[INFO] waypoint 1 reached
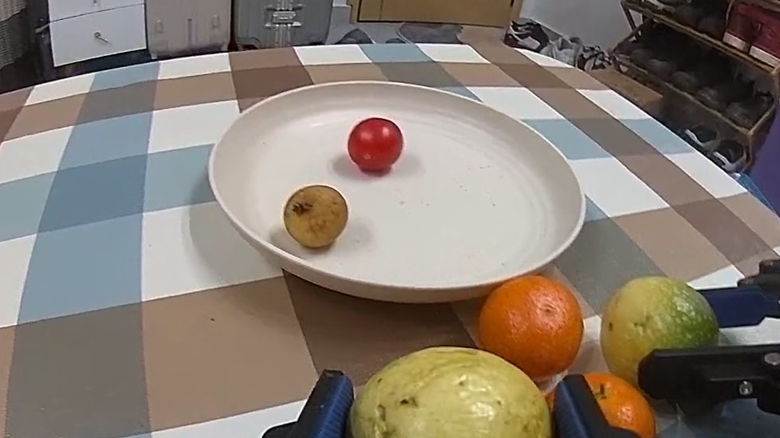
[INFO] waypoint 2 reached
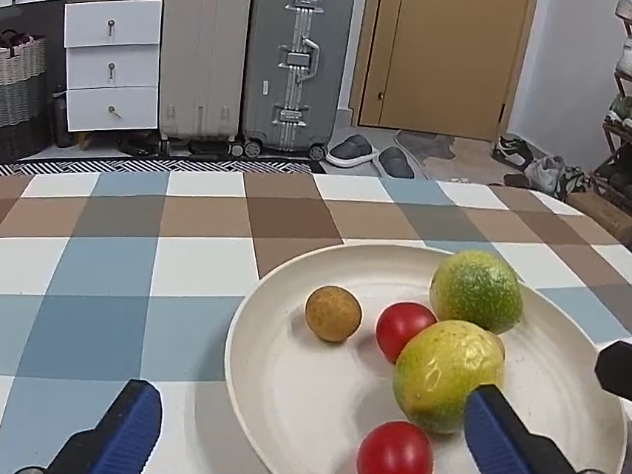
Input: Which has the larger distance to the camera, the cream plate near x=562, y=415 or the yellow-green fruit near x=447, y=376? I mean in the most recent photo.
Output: the cream plate
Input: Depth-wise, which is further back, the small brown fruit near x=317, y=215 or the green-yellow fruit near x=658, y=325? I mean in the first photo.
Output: the small brown fruit
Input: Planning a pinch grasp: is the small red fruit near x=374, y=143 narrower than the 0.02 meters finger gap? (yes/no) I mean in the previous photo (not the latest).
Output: no
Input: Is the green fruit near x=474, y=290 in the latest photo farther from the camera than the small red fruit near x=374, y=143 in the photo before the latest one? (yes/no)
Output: no
